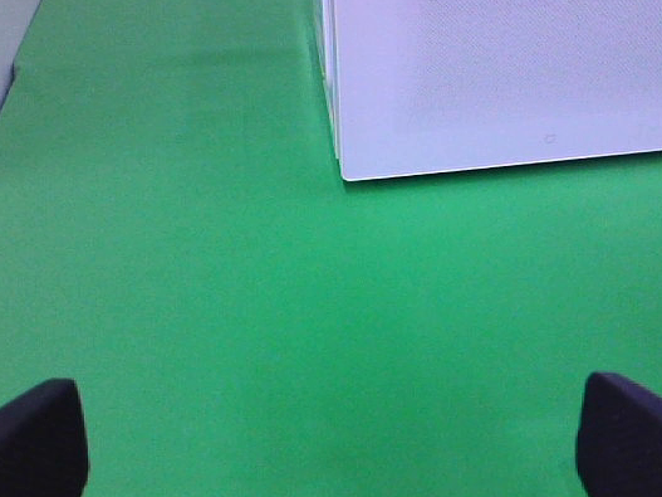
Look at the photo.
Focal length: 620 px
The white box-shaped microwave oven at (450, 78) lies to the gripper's right.
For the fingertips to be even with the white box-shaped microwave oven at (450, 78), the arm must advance 38.7cm.
